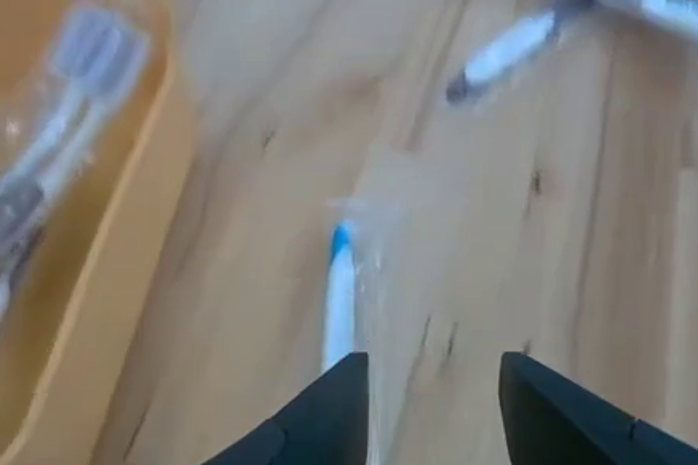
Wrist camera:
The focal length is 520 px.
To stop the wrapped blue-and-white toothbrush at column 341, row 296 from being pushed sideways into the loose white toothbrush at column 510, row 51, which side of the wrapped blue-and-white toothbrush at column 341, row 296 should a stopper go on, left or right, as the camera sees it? right
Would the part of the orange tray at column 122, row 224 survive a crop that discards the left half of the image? no
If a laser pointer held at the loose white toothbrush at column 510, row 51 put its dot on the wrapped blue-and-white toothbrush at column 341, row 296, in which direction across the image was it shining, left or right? left
